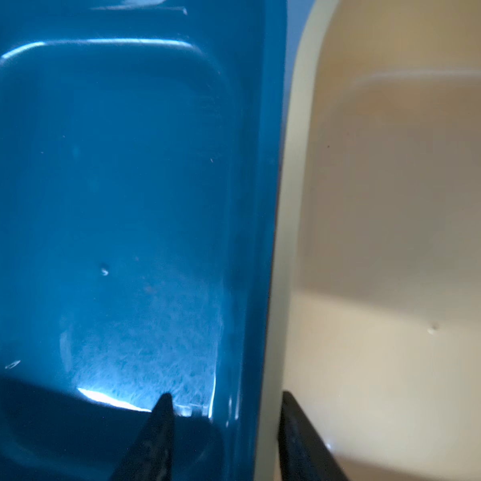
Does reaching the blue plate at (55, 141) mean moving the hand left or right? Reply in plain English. Aligning the TCP with the blue plate at (55, 141) requires a shift to the left.
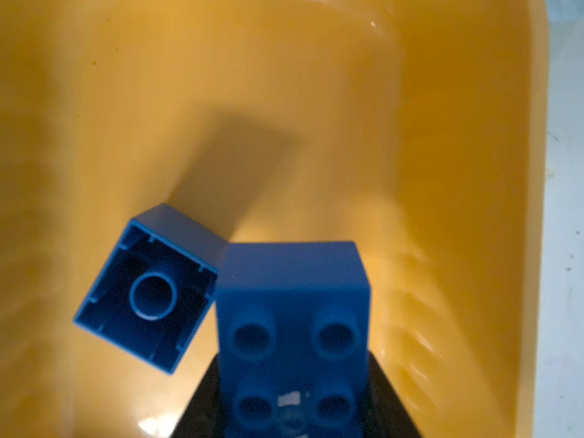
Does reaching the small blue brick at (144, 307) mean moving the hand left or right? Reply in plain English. Aligning the TCP with the small blue brick at (144, 307) requires a shift to the left.
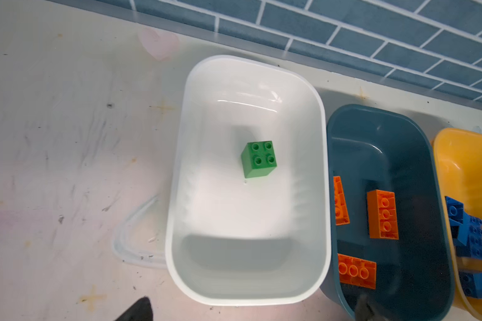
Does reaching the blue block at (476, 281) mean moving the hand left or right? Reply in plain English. Aligning the TCP with the blue block at (476, 281) requires a shift to the right.
